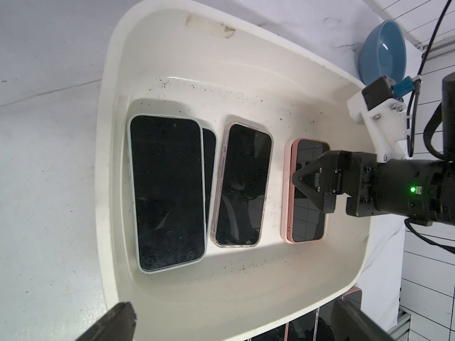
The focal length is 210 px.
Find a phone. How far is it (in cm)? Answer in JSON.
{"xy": [165, 139], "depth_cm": 21.4}
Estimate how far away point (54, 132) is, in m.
0.185
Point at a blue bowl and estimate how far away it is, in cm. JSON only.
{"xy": [377, 46], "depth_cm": 37.0}
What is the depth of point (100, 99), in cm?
13.7
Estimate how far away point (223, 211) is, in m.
0.269
